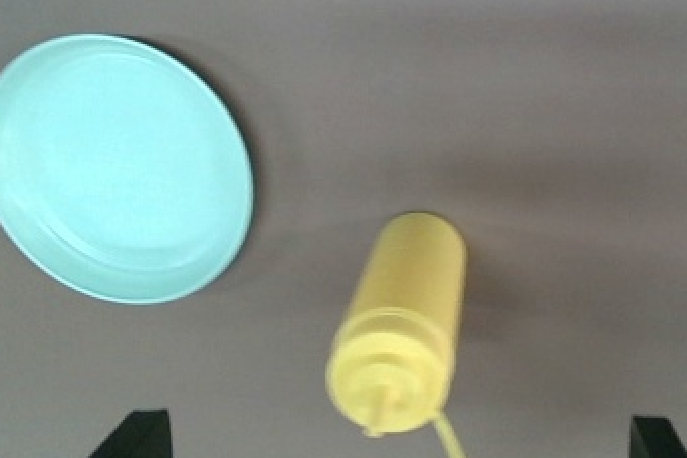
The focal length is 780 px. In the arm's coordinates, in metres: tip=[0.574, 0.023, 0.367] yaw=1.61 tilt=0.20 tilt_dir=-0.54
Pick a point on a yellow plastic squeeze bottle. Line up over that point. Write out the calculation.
Yellow plastic squeeze bottle: at (388, 372)
Spot straight below the gripper: (496, 85)
Gap right in the image: about -0.047 m
Gap up in the image: about -0.115 m
Image right, in the arm's axes = (cos(yaw), sin(yaw)) = (cos(1.61), sin(1.61)) = (-0.039, 0.999)
Image up, in the arm's axes = (-sin(yaw), cos(yaw)) = (-0.999, -0.039)
Move = gap right * image right + gap up * image up = -0.047 * (-0.039, 0.999) + (-0.115) * (-0.999, -0.039) = (0.117, -0.042) m
Goal = tip + move = (0.574, 0.023) + (0.117, -0.042) = (0.691, -0.019) m
Length of the move = sqrt(0.117^2 + (-0.042)^2) = 0.124 m
Lined up already (within 0.02 m)? 0.124 >= 0.02, so no
